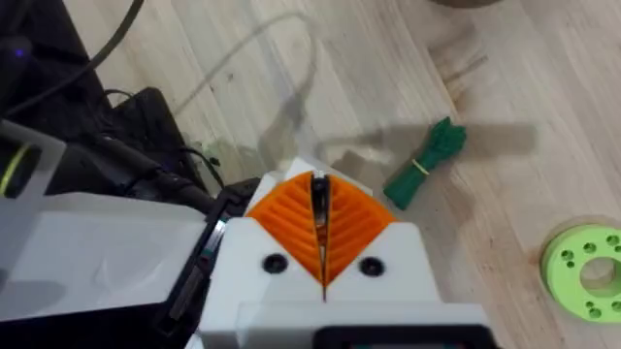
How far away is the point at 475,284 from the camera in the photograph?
0.361 m

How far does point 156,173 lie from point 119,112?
0.250 metres

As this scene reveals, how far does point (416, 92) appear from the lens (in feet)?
1.177

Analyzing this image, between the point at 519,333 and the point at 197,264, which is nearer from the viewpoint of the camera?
the point at 197,264

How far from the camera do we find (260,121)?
0.399 m

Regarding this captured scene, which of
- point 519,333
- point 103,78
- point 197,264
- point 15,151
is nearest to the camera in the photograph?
point 15,151

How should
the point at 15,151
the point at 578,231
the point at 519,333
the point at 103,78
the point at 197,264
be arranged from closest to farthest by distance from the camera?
the point at 15,151 < the point at 197,264 < the point at 578,231 < the point at 519,333 < the point at 103,78

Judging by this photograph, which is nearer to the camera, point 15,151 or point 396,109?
point 15,151

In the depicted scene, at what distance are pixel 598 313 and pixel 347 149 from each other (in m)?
0.277

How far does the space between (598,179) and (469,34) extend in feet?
0.596

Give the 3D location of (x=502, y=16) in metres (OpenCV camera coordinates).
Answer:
(0.178, -0.145, 0.336)

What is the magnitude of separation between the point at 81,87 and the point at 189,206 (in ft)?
1.098

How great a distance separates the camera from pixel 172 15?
41.3 centimetres

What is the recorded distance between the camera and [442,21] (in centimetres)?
34.8

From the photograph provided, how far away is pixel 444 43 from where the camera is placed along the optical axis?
1.145 feet

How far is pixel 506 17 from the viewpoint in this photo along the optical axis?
1.100 ft

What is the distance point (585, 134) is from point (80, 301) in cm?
40.6

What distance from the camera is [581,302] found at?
1.057 ft

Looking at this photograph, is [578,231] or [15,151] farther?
[578,231]

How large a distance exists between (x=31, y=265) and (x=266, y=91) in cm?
28.9

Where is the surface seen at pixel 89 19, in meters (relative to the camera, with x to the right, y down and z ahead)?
(-0.279, -0.186, 0.439)

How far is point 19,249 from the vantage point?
0.440ft

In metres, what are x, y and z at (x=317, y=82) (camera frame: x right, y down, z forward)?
(0.003, -0.093, 0.380)
